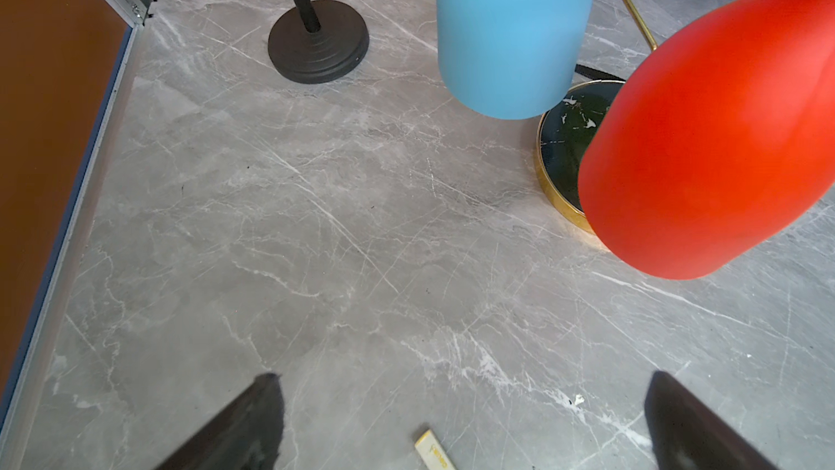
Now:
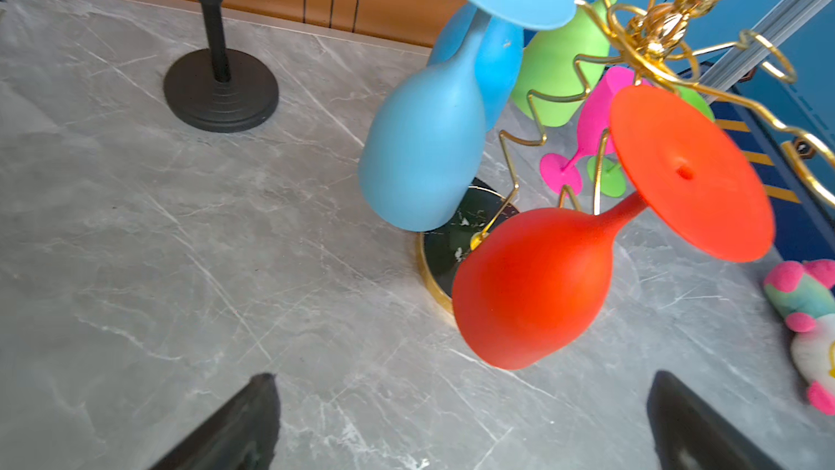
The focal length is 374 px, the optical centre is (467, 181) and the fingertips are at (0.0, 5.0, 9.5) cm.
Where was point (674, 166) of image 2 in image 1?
out of view
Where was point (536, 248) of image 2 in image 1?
[708, 70]
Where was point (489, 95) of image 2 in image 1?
out of view
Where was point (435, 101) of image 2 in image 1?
out of view
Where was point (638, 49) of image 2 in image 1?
out of view
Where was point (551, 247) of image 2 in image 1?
[738, 54]
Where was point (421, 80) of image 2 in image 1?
out of view
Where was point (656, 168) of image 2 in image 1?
out of view
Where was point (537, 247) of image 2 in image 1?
[711, 67]
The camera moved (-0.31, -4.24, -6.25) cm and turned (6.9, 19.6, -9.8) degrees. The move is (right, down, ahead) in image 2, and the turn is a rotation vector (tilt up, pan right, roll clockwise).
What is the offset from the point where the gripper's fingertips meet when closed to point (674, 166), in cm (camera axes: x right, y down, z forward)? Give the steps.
In image 1: out of view, so can't triangulate
Depth ~ 14.6 cm
Right of the camera = (x - centre x) * depth / focal length = (674 - 467) * 14.6 / 374 = 8.1 cm
Down from the camera = (y - centre y) * depth / focal length = (166 - 181) * 14.6 / 374 = -0.6 cm
From the fingertips = (right, down, depth) - fingertips = (8.1, -0.6, 14.6) - (0.0, 5.0, 9.5) = (8.1, -5.6, 5.1) cm
Would the fingertips close on that exact spot? no
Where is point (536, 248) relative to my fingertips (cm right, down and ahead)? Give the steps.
In image 1: (708, 70)
Lens distortion: small, but non-square pixels can throw off triangulation
Depth ~ 19.9 cm
Right of the camera ~ 3.6 cm
Down from the camera ~ 3.3 cm
From the fingertips = (right, down, depth) - fingertips = (3.6, 3.3, 19.9) - (0.0, 5.0, 9.5) = (3.6, -1.7, 10.4) cm
Would the fingertips close on that exact spot? no
